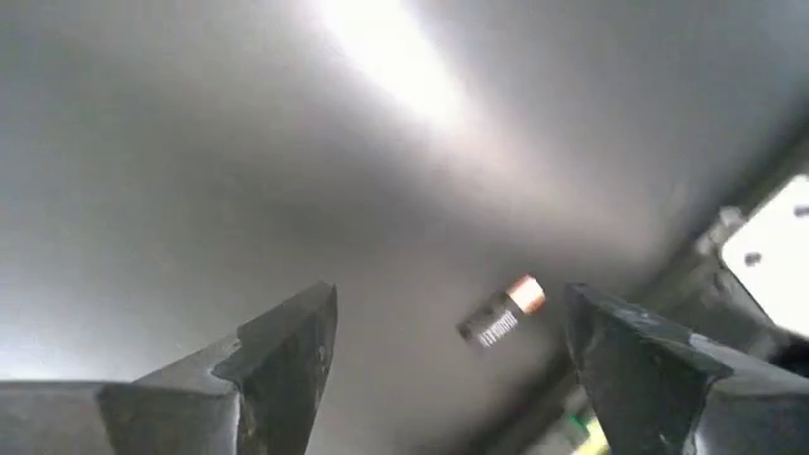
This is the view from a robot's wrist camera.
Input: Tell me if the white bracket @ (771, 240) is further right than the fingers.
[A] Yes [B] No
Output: A
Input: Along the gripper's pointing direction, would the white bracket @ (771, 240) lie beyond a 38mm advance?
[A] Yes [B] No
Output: A
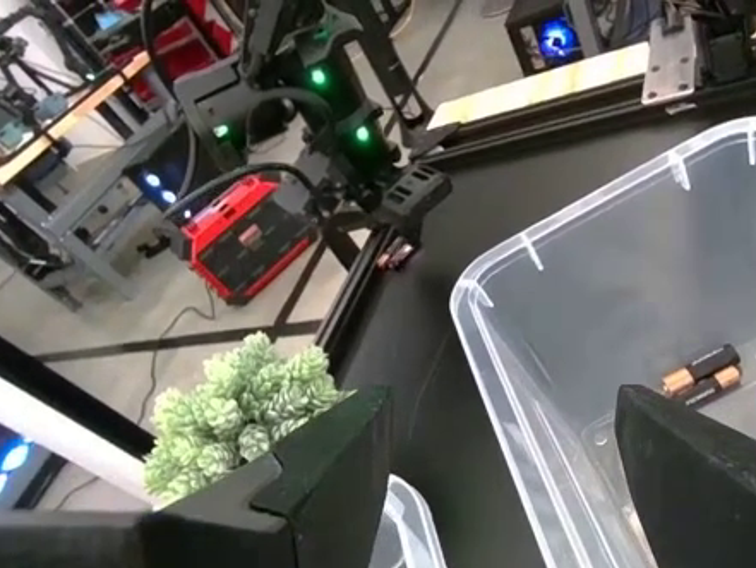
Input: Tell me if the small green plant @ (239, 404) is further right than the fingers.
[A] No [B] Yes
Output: A
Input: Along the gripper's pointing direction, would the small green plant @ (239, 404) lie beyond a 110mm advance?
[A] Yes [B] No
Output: A
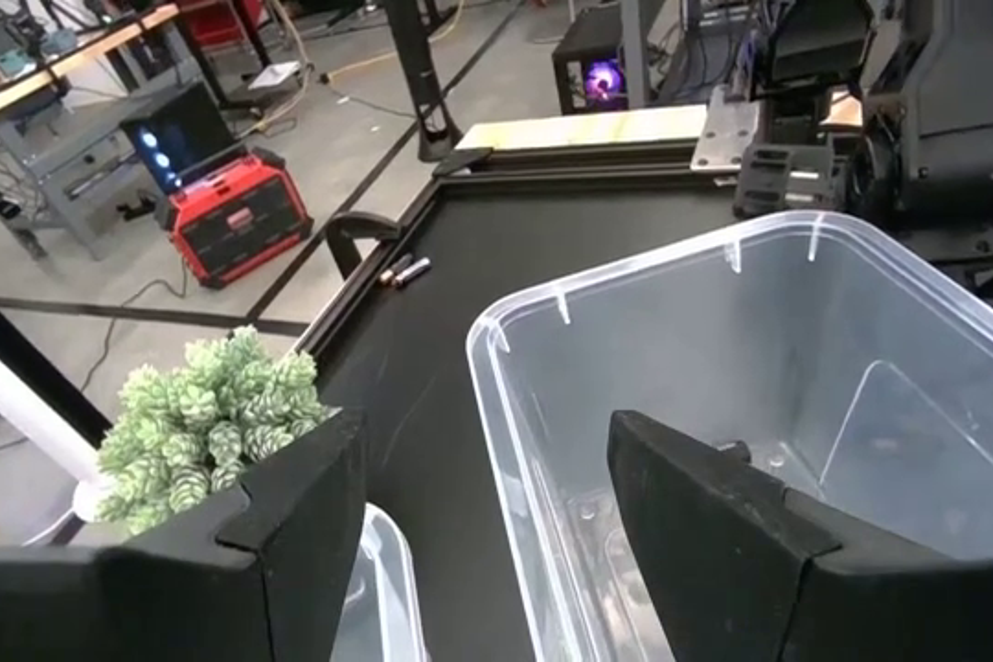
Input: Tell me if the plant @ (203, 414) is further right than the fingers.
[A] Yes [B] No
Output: B
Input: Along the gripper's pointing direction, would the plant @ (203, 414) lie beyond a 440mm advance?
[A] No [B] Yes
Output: A
